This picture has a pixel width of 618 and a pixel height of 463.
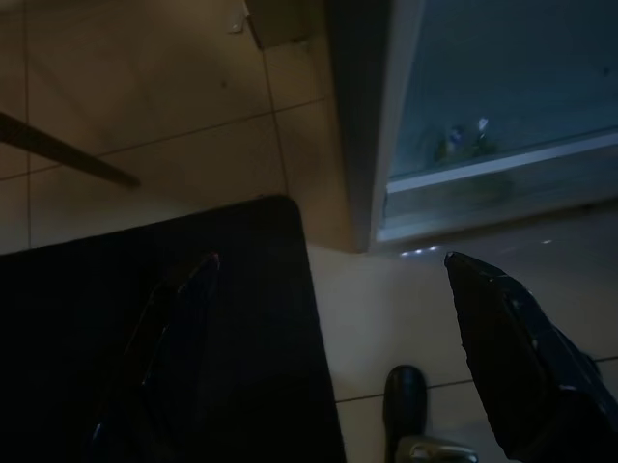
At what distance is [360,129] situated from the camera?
21.4cm

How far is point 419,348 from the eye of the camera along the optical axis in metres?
0.66

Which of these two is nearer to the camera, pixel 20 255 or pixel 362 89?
pixel 362 89

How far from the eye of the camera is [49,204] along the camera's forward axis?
0.85 m

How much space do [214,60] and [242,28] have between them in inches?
3.83

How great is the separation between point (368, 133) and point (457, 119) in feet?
1.51

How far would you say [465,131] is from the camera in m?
0.60

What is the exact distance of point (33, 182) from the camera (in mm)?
861

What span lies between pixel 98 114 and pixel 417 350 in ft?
2.75

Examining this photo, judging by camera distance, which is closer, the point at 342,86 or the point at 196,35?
the point at 342,86

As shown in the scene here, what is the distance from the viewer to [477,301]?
89 millimetres

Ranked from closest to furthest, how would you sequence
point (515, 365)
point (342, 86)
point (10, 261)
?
point (515, 365)
point (342, 86)
point (10, 261)

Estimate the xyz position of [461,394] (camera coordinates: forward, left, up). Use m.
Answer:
(0.631, -0.245, -0.268)

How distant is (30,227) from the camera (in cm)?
84.2

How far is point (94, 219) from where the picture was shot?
0.83 m

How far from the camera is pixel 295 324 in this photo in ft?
2.27

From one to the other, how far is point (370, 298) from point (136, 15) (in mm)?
848

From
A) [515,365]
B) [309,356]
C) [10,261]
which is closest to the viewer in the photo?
[515,365]

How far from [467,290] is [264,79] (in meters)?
0.83

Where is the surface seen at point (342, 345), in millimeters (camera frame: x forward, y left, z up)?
(673, -55, -199)

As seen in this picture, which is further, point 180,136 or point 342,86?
point 180,136

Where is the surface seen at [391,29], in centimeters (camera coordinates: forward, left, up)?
(14.0, -2.9, 7.3)

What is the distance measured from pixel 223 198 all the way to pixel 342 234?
0.847 feet
